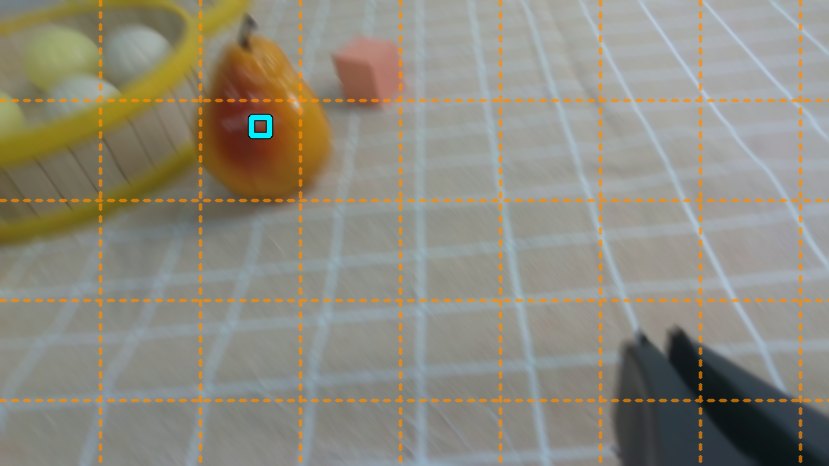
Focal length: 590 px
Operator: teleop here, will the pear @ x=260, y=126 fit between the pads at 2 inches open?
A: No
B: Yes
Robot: A
